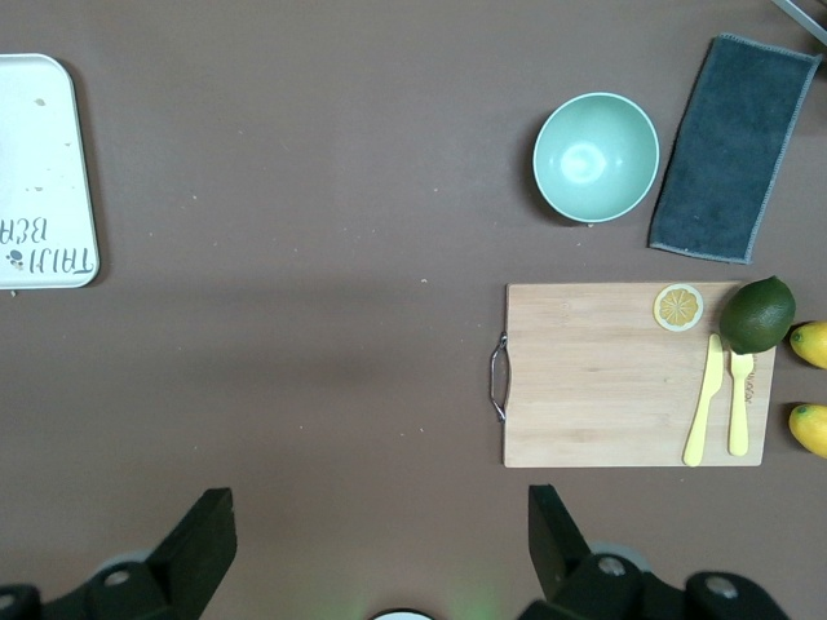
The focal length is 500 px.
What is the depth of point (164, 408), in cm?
64.6
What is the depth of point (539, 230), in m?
0.59
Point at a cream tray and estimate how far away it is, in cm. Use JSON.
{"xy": [39, 169], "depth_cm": 59.2}
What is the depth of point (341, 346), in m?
0.63
